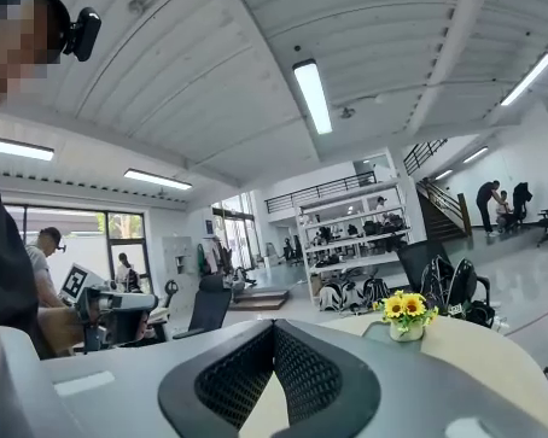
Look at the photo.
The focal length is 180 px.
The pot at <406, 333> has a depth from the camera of 49 centimetres.
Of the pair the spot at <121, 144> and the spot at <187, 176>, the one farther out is the spot at <187, 176>.
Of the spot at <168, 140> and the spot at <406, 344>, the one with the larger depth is the spot at <168, 140>.
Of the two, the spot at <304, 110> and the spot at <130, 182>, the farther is the spot at <130, 182>.
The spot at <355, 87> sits 193 centimetres from the camera.
